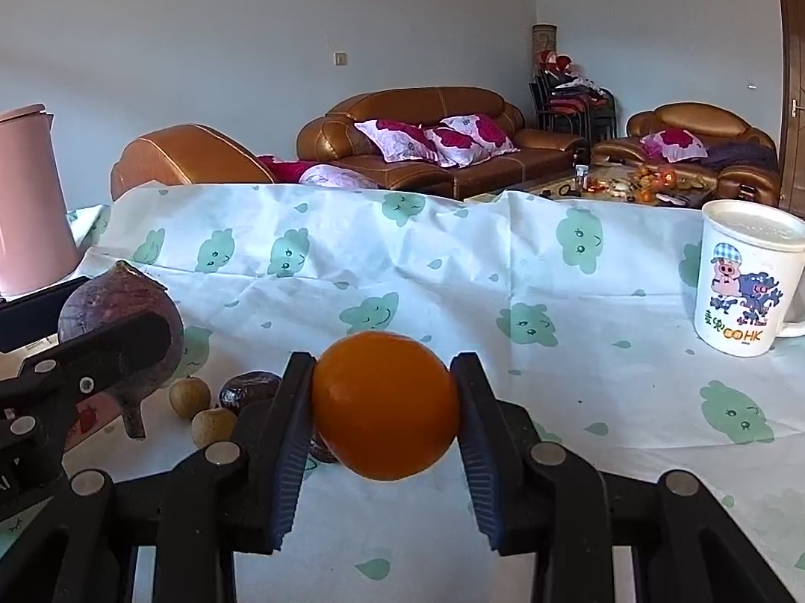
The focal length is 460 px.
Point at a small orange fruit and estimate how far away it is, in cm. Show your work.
Location: (384, 398)
Edge pixels: (317, 426), (453, 381)
Apparent size = √((453 − 317)² + (426 − 381)²) = 143 px
Physical size ≈ 3.4 cm
Distance from the camera = focal length × physical size / apparent size = 460 × 3.4 / 143 = 10.9 cm
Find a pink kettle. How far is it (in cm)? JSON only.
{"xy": [7, 156], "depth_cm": 38.6}
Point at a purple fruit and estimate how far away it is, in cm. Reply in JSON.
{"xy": [115, 294], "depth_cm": 14.2}
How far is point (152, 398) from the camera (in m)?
0.264
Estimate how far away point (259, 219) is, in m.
0.495
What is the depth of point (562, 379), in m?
0.265
